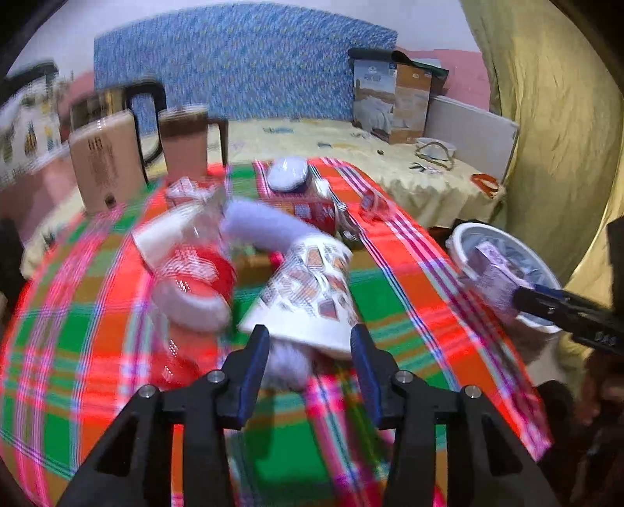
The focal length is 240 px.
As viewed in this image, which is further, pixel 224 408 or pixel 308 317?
pixel 308 317

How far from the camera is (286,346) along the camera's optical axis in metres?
0.132

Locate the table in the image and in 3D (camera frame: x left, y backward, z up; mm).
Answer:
(394,250), at (-100, -266, 23)

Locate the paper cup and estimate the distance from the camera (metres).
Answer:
(308, 291), 0.148 metres

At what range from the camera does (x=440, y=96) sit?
102.1 centimetres

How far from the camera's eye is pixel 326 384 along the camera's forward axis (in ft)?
0.489

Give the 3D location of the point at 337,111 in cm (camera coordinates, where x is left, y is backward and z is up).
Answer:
(-19.2, -134.3, 105.3)

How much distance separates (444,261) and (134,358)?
332mm

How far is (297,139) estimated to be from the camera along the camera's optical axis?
38.07 inches

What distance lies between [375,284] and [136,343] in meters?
0.221

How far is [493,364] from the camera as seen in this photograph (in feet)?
0.519

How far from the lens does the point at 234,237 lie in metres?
0.177

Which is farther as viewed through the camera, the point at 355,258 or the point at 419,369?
the point at 355,258

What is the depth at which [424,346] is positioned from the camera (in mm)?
175

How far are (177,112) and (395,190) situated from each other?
0.616 metres

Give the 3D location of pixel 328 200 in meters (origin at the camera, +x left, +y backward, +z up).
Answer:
(-0.020, -0.239, 0.071)

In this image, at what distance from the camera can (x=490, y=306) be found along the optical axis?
0.546 ft

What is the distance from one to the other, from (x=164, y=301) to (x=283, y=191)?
0.163m
